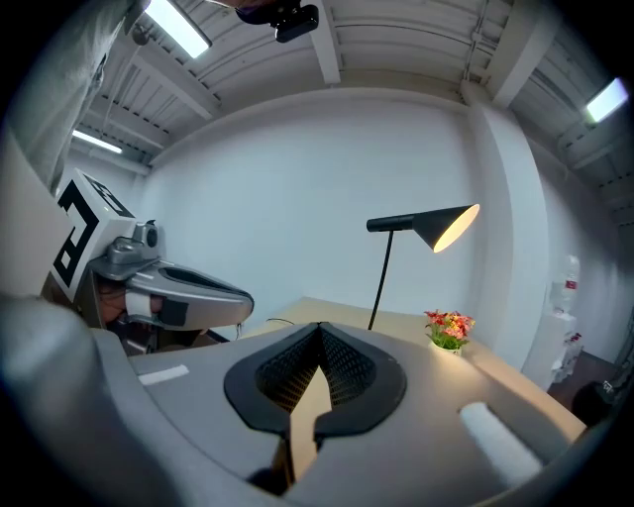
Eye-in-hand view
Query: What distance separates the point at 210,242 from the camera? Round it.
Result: about 50 in
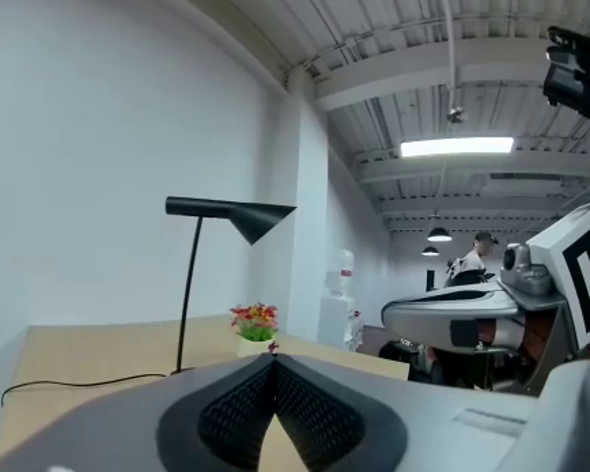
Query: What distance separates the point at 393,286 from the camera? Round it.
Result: about 208 in
